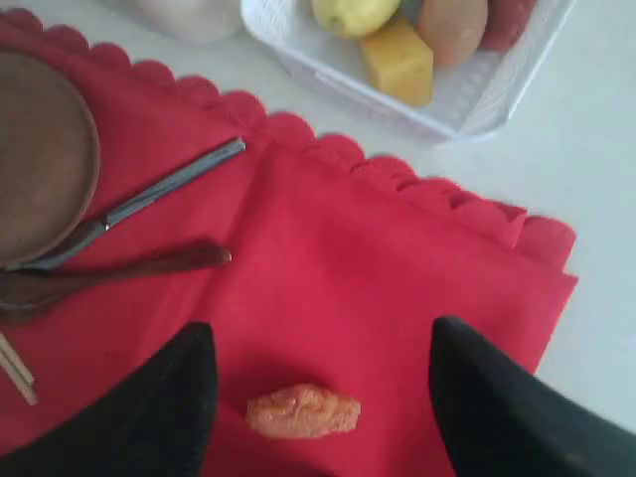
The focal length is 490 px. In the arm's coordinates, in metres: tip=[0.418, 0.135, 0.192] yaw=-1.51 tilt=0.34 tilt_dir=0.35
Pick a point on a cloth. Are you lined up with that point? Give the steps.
Cloth: at (349, 258)
Where the gripper would land: (343, 261)
Error right in the picture ≈ 0.004 m
Error up in the picture ≈ 0.003 m
Picture right, in the arm's axes = (cos(yaw), sin(yaw)) = (cos(-1.51), sin(-1.51)) = (0.061, -0.998)
Picture up, in the arm's axes = (-sin(yaw), cos(yaw)) = (0.998, 0.061)
Move = error right × picture right + error up × picture up = 0.004 × (0.061, -0.998) + 0.003 × (0.998, 0.061) = (0.003, -0.004) m
Goal = tip + move = (0.418, 0.135) + (0.003, -0.004) = (0.421, 0.131) m
Distance to move = √(0.003² + (-0.004)²) = 0.005 m
Lined up (within 0.02 m)? 0.005 < 0.02, so yes
